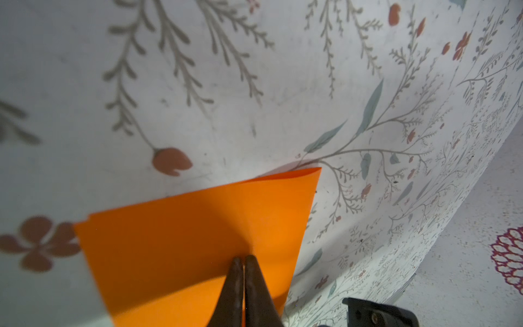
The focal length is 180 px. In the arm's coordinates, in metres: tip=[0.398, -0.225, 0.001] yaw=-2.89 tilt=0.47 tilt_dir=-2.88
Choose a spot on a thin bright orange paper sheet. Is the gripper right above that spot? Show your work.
Thin bright orange paper sheet: at (160, 249)
Where the gripper would land: (241, 261)
Gap right in the image ≈ -0.034 m
Gap up in the image ≈ 0.029 m
Image right, in the arm's axes = (cos(yaw), sin(yaw)) = (cos(-2.89), sin(-2.89)) = (-0.969, -0.249)
Image up, in the arm's axes = (-sin(yaw), cos(yaw)) = (0.249, -0.969)
Move = gap right * image right + gap up * image up = -0.034 * (-0.969, -0.249) + 0.029 * (0.249, -0.969) = (0.040, -0.020) m
New position = tip + move = (0.398, -0.225) + (0.040, -0.020) = (0.438, -0.245) m
Distance to move = sqrt(0.040^2 + (-0.020)^2) = 0.045 m
Lined up (within 0.02 m)? 0.045 >= 0.02, so no
